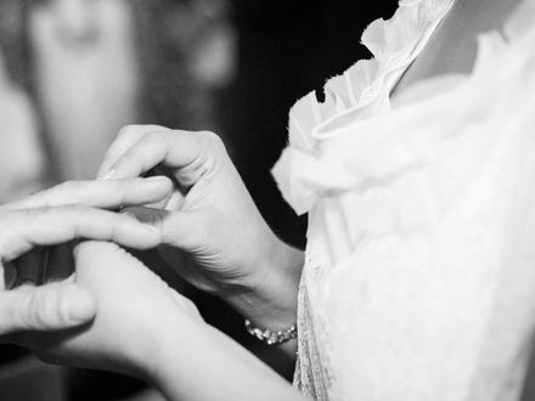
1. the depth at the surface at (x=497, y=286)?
0.634 m
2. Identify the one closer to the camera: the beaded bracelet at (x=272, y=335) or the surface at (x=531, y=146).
the surface at (x=531, y=146)
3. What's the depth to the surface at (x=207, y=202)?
0.760 m
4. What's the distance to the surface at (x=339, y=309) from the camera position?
0.671 m
